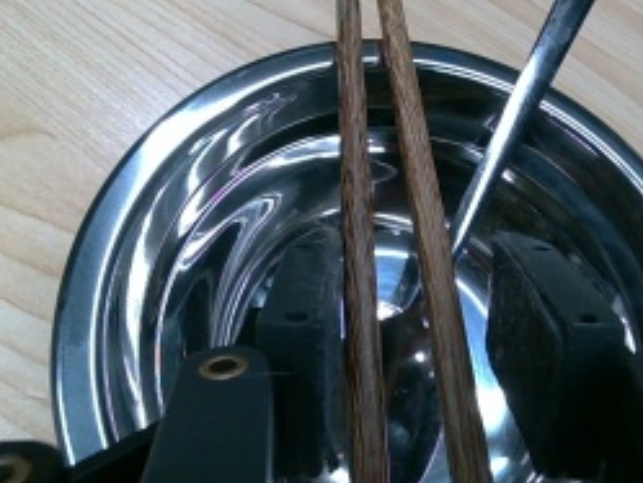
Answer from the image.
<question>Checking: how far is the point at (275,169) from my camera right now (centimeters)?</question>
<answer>13.8 cm</answer>
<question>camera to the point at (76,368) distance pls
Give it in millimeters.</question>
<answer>96 mm</answer>
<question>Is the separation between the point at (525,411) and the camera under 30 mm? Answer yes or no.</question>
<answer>no</answer>
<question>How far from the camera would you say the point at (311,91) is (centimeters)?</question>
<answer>12.9 cm</answer>
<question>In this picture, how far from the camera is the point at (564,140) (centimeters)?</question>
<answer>13.6 cm</answer>
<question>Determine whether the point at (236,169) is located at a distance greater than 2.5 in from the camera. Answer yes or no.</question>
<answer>yes</answer>
